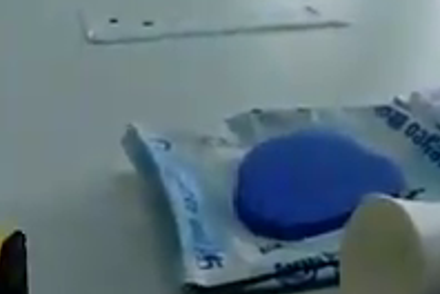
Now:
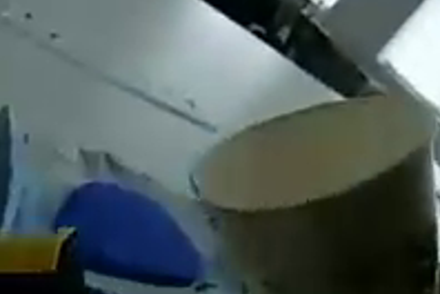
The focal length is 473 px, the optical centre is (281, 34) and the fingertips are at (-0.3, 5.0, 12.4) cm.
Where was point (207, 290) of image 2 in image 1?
[418, 197]
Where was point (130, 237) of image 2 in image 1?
[313, 183]
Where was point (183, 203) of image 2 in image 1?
[353, 117]
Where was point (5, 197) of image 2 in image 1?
[172, 216]
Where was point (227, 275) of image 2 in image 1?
[429, 170]
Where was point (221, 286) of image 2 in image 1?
[428, 186]
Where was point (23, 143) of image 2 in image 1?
[166, 151]
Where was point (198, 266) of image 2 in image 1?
[396, 175]
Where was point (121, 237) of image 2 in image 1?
[305, 189]
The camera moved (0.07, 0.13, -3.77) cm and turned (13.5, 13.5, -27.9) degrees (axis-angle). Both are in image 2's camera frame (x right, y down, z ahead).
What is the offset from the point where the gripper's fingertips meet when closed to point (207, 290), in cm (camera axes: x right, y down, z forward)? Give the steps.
Match in image 1: (418, 197)
Lens distortion: too large to triangulate
Depth by eye ≈ 28.4 cm
Right of the camera ≈ -5.0 cm
Down from the camera ≈ 17.3 cm
Offset = (right, down, depth) − fingertips = (-5.0, 17.3, 28.4) − (-0.3, 5.0, 12.4) = (-4.7, 12.3, 16.0) cm
Between the fingers? no
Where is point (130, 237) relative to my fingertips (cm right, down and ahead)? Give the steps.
Match in image 1: (313, 183)
Lens distortion: too large to triangulate
Depth by eye ≈ 27.2 cm
Right of the camera ≈ -9.7 cm
Down from the camera ≈ 12.9 cm
Offset = (right, down, depth) − fingertips = (-9.7, 12.9, 27.2) − (-0.3, 5.0, 12.4) = (-9.4, 7.9, 14.8) cm
Between the fingers? no
